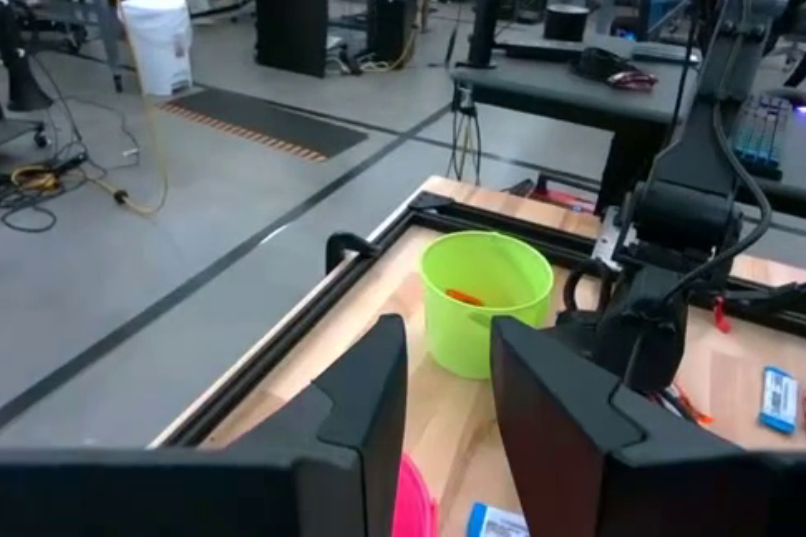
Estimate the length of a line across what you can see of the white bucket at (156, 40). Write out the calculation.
True size ≈ 40.9 cm
Edge pixels: (131, 50), (191, 39)
Apparent size = √((191 − 131)² + (50 − 39)²) = 61 px
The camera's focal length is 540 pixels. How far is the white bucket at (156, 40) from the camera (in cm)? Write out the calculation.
Depth = focal length × true size ÷ apparent size = 540 × 40.9 ÷ 61 = 362.1 cm
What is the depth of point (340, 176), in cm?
291.8
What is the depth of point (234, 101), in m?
3.83
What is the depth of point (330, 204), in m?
2.66
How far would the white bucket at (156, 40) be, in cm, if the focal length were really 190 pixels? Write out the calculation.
Depth = focal length × true size ÷ apparent size = 190 × 40.9 ÷ 61 = 127.4 cm
